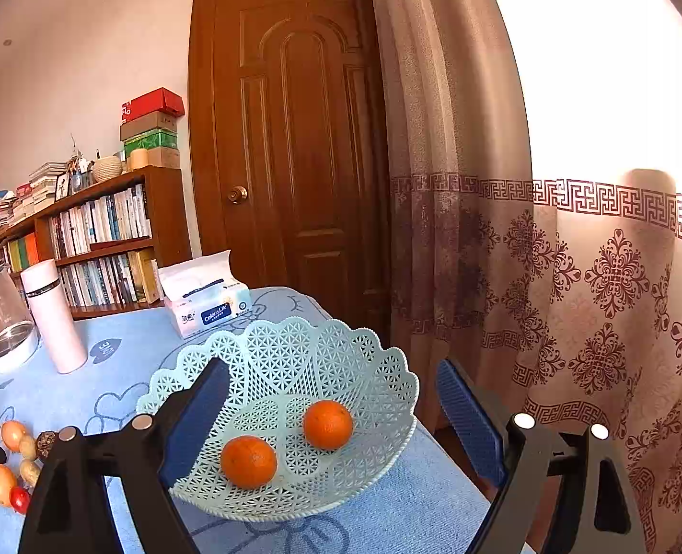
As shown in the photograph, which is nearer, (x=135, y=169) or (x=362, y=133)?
(x=135, y=169)

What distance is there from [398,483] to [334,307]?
3.538 feet

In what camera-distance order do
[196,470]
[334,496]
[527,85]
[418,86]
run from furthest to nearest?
[418,86]
[527,85]
[196,470]
[334,496]

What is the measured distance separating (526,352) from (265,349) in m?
0.554

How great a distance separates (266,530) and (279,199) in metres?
1.108

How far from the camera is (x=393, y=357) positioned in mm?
232

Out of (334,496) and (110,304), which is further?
(110,304)

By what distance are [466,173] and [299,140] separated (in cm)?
66.7

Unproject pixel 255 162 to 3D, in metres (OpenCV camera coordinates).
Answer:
(-0.336, -0.454, 1.071)

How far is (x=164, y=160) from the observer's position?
93.5 cm

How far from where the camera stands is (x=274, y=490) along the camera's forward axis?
0.531 ft

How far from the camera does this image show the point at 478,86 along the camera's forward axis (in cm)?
56.6

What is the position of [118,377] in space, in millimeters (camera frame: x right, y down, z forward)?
(-281, 127, 279)

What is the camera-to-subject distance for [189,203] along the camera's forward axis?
1097mm

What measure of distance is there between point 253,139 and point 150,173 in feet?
1.396

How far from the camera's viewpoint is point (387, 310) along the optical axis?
1250mm

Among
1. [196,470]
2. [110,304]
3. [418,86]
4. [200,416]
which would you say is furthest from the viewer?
[110,304]

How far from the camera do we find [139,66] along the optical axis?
878 millimetres

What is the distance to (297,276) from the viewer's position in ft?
3.941

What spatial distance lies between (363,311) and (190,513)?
1.136 metres

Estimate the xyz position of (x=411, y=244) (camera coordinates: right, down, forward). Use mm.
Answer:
(205, -96, 838)

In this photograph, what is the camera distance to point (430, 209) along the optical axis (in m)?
0.741

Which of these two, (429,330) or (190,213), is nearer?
(429,330)
